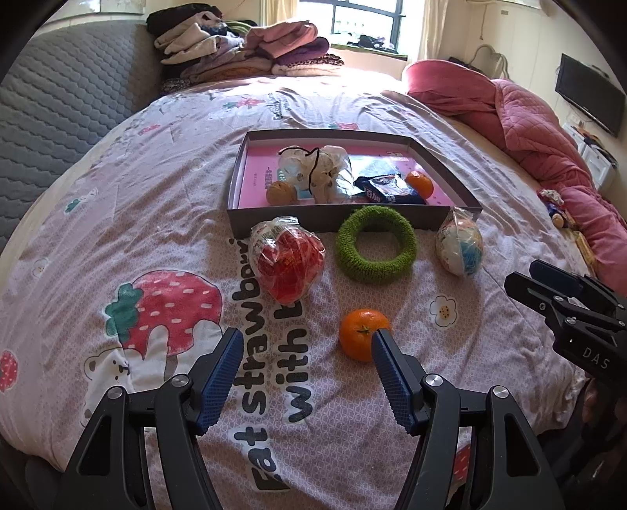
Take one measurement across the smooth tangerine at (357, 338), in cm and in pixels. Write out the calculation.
Real span ≈ 3.8 cm
Endpoints: (347, 356), (375, 310)
Apparent span = √((375 - 347)² + (356 - 310)²) = 54 px
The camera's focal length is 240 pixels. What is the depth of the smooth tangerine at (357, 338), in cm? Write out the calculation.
Distance from the camera = focal length × real span / apparent span = 240 × 3.8 / 54 = 16.9 cm
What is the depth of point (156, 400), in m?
0.060
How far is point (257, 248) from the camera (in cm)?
17.2
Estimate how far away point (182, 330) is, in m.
0.167
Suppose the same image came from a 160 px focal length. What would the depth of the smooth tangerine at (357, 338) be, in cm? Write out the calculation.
Distance from the camera = focal length × real span / apparent span = 160 × 3.8 / 54 = 11.3 cm
